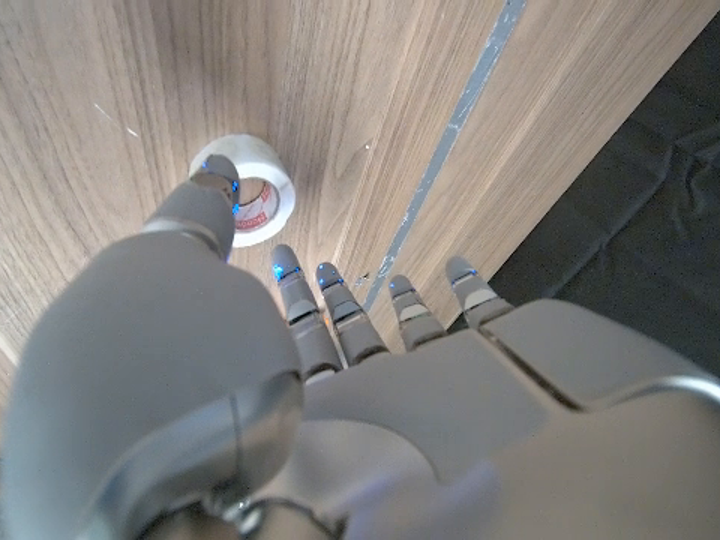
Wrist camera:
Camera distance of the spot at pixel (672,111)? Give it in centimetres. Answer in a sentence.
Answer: It's about 38.7 centimeters away.
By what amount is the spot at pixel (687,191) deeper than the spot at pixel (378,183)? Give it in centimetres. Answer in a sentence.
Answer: Depth difference is 8.7 centimeters.
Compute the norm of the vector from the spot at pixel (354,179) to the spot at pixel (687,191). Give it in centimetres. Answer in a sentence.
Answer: That's roughly 36.3 centimeters.
